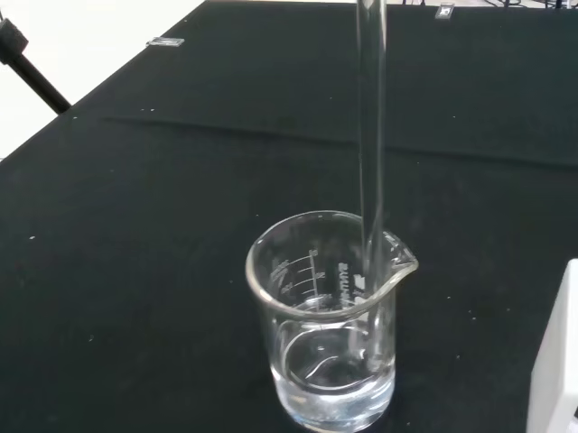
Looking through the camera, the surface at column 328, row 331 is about 0.241 meters away.
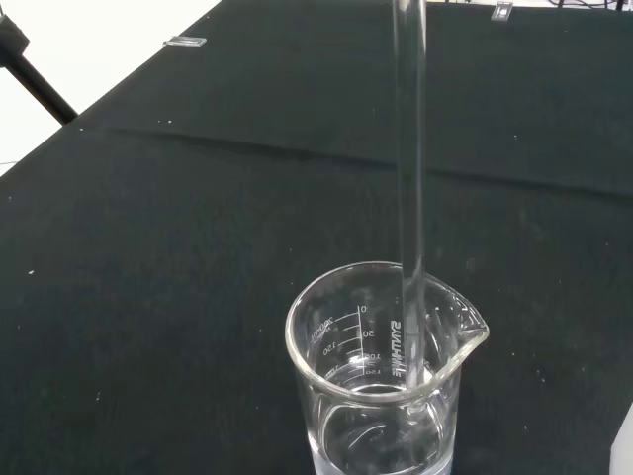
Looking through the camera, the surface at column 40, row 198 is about 0.471 meters away.
